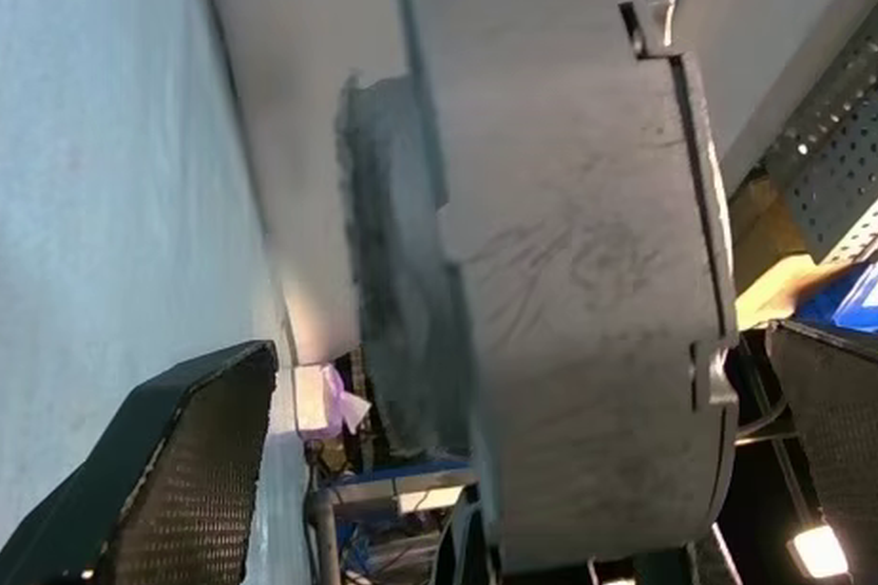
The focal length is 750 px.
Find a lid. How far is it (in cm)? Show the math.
Position in the image: (681, 175)
Edges: (451, 260), (727, 213)
Size in the image = sqrt((727 - 451)**2 + (260 - 213)**2) = 280 px
Actual size ~ 3.2 cm
Distance from the camera = focal length * actual size / size in the image = 750 * 3.2 / 280 = 8.6 cm
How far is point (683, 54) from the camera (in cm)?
8.6
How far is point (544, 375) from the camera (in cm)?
8.5
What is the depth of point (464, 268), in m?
0.08
